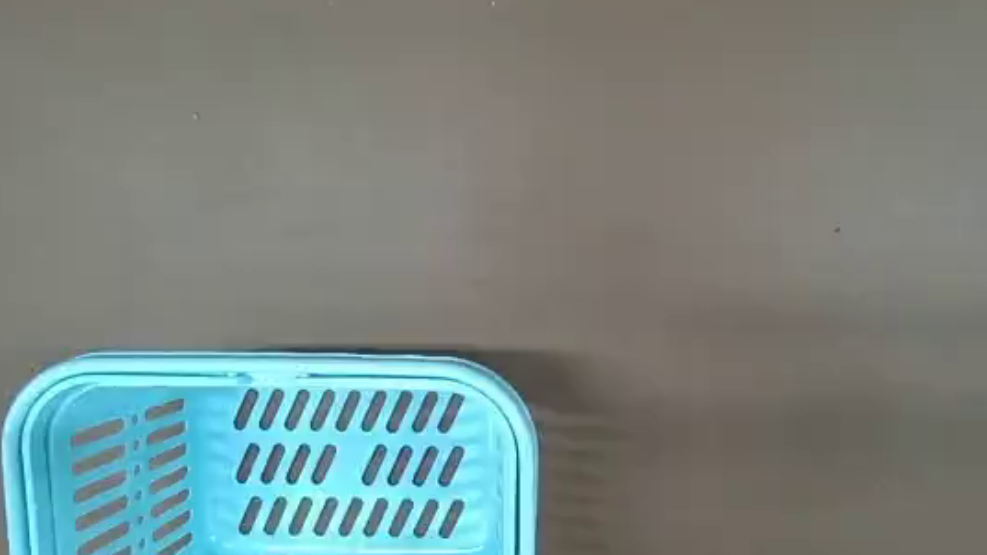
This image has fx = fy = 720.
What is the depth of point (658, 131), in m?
0.578
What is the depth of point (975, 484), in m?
0.616
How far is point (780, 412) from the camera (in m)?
0.607
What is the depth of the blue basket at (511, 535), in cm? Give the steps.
Physical size ≈ 32.4 cm
Edges: (8, 540), (535, 540)
Size in the image = 535 − 8 = 527 px
Depth = focal length × physical size / size in the image = 720 × 32.4 / 527 = 44.3 cm
